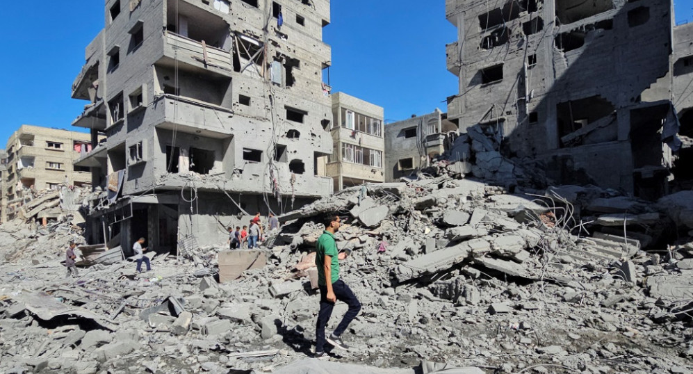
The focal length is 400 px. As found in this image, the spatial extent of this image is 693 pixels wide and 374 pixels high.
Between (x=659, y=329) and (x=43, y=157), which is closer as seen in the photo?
(x=659, y=329)

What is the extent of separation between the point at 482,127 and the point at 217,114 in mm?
13074

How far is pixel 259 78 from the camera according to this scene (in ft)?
74.6

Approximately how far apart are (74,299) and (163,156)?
11.1 m

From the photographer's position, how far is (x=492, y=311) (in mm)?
6298

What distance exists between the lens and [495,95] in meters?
24.8

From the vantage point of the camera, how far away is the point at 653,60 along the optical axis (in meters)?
19.4

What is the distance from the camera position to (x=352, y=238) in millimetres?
11472

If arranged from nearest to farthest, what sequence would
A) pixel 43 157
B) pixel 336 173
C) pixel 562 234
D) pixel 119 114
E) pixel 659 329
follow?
pixel 659 329 → pixel 562 234 → pixel 119 114 → pixel 336 173 → pixel 43 157

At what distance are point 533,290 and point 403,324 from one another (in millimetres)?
2723

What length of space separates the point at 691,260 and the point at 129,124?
22.6 m

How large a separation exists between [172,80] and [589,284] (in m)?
19.7

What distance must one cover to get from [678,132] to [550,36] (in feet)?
27.7

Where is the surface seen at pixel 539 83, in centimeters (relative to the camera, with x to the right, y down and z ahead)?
(1130, -607, 2314)

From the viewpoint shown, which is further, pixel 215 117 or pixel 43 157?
pixel 43 157

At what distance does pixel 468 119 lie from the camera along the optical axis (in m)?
26.0

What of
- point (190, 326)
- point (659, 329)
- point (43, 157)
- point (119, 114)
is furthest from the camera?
point (43, 157)

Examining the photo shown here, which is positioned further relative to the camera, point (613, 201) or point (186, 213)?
point (186, 213)

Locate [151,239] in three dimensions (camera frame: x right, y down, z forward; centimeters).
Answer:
(-956, 261, 2033)

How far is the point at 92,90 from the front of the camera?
25.9 meters

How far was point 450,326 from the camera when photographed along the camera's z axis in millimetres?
5911

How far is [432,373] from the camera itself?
345 centimetres

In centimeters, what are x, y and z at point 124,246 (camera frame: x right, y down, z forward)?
(-1091, 295, 2036)
